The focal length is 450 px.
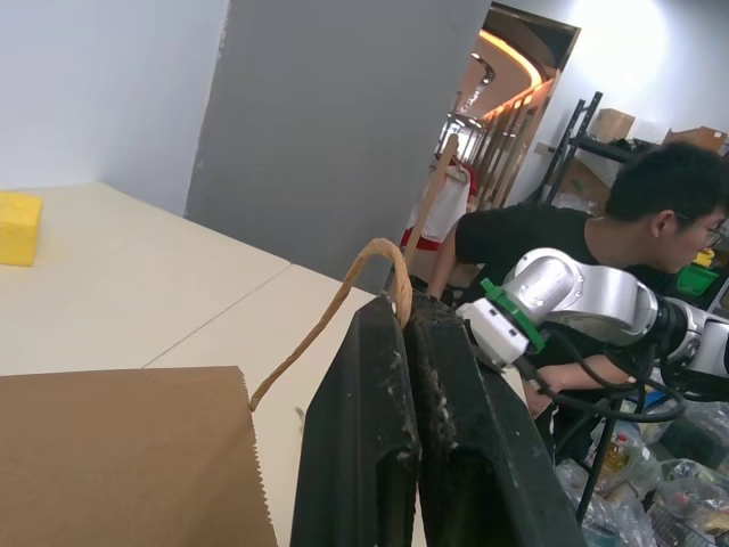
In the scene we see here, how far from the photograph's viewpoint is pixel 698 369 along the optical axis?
1.196 ft

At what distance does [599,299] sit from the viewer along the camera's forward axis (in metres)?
0.324

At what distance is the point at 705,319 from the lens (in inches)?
14.60

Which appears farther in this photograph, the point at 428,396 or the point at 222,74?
the point at 222,74

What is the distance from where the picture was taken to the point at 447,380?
6.4 centimetres

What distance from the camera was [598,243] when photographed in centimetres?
89.8

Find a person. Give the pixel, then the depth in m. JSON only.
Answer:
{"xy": [621, 244], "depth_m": 0.880}

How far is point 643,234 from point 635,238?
0.016m

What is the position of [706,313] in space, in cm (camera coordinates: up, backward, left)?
(-3.4, -37.7, -28.7)

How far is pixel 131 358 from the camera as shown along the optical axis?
0.405 m

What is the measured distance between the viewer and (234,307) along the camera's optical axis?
555 millimetres

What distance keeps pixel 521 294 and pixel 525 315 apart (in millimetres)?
15

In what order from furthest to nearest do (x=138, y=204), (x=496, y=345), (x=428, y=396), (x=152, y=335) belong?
1. (x=138, y=204)
2. (x=152, y=335)
3. (x=496, y=345)
4. (x=428, y=396)

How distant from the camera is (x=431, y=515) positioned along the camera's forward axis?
61 millimetres

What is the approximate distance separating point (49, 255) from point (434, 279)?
0.728 m

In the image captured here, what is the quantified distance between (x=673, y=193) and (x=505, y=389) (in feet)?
3.132

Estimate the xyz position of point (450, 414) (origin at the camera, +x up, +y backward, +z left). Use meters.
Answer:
(-0.019, -0.059, -0.011)

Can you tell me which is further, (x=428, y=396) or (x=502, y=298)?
(x=502, y=298)
